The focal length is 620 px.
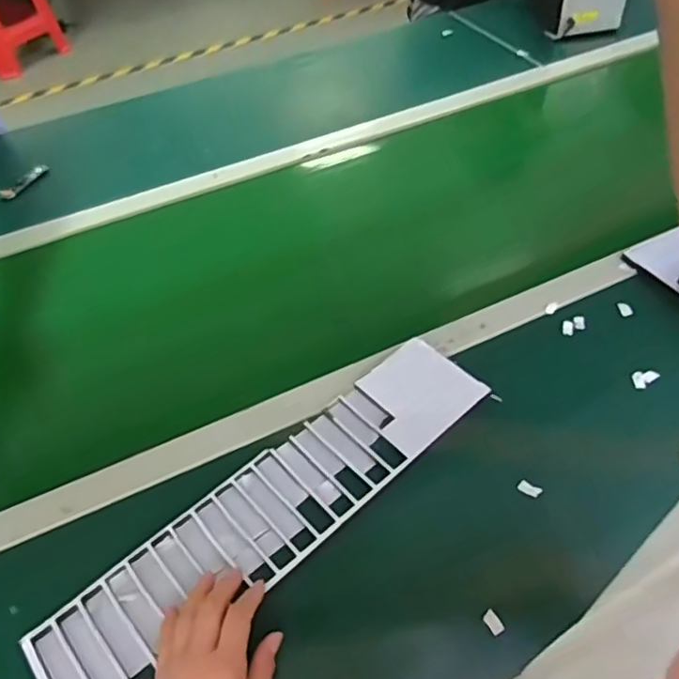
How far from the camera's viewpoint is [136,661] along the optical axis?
0.483 metres

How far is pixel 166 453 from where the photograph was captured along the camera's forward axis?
0.611m

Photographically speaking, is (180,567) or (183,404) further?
(183,404)

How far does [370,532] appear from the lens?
54.9 cm

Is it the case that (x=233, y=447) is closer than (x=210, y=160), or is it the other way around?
(x=233, y=447)

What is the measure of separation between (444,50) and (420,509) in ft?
3.259

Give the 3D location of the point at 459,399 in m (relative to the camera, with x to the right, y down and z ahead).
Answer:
(0.123, 0.064, 0.634)

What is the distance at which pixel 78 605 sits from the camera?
0.516 metres

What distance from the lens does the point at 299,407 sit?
0.641 m

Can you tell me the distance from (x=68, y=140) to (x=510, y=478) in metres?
1.078

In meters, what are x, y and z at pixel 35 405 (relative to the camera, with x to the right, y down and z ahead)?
(-0.364, 0.081, 0.740)

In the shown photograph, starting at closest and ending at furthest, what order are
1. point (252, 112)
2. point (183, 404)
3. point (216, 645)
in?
point (216, 645), point (183, 404), point (252, 112)

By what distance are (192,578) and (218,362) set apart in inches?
13.81

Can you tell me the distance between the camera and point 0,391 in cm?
72.2

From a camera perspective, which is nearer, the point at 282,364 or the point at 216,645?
the point at 216,645

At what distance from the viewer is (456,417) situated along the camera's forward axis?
24.54 inches

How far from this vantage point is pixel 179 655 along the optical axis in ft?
1.470

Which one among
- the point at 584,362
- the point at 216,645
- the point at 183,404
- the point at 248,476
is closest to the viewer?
the point at 216,645

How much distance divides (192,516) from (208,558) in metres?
0.044

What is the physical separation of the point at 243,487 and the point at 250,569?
81 mm

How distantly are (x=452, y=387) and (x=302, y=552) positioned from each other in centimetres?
22.9

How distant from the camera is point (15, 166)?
119.5 centimetres

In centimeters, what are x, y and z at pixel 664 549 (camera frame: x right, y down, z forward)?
(18.1, 11.8, 34.0)
